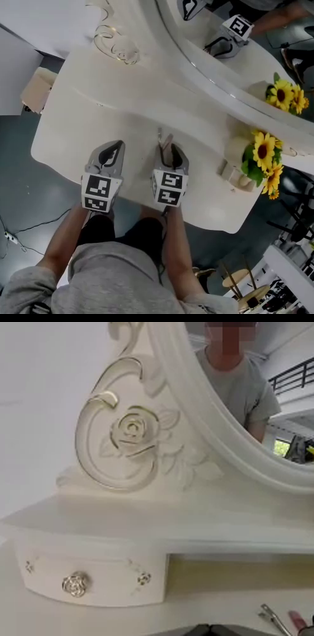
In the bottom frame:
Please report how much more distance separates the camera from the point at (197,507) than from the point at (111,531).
0.113 m
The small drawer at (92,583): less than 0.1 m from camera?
no
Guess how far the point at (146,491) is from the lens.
0.288 m
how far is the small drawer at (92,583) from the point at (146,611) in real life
0.066 m
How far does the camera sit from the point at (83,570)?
0.174 m
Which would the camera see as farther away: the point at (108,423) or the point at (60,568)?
the point at (108,423)
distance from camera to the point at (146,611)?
0.178 m
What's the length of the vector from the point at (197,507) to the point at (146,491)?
0.079 m
